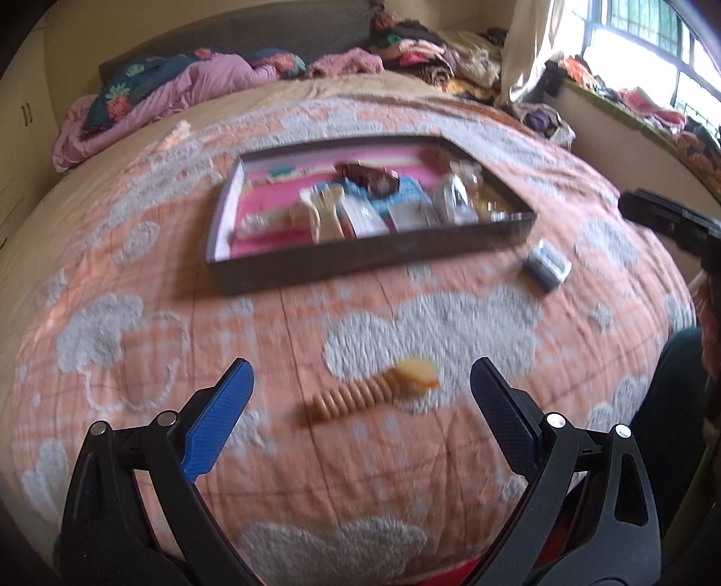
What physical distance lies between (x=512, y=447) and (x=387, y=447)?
0.10 meters

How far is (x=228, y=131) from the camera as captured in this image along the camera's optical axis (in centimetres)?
51.9

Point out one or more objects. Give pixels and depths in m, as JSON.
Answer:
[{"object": "shallow dark box", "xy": [361, 262], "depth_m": 0.218}]

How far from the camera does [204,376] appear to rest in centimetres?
16.6

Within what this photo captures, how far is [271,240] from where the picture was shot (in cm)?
25.0

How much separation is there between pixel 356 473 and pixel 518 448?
106 millimetres

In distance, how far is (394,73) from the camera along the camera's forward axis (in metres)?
1.16

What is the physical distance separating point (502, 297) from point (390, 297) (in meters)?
0.10

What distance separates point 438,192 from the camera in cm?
25.7

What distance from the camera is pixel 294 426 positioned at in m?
0.15

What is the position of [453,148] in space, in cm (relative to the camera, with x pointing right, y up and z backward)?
(13.5, 20.0, -35.0)

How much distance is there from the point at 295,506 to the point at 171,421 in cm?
10.7

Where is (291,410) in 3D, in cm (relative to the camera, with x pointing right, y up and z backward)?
(-4.3, -7.7, -15.9)

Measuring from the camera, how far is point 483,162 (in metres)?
0.38

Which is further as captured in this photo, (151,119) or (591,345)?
(151,119)

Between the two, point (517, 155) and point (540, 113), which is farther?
point (540, 113)

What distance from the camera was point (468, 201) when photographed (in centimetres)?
25.3

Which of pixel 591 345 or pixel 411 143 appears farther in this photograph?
pixel 411 143
